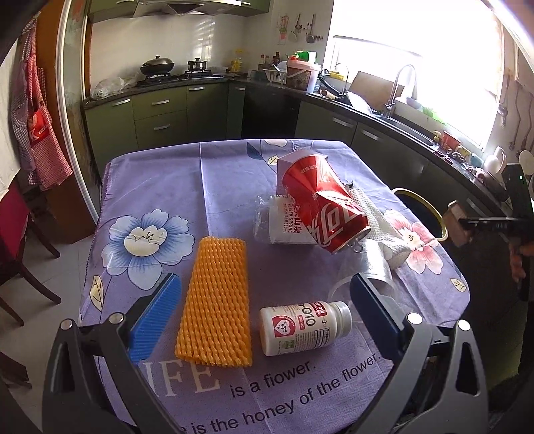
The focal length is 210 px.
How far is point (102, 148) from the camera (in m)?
1.198
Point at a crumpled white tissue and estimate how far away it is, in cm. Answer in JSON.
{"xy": [380, 220], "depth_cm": 27.9}
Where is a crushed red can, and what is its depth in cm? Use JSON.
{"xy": [325, 207], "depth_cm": 20.2}
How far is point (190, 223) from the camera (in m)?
0.292
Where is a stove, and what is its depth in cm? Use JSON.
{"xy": [185, 76], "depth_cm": 147.9}
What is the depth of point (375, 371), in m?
0.155
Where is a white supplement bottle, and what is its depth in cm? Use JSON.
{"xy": [304, 327], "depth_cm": 15.7}
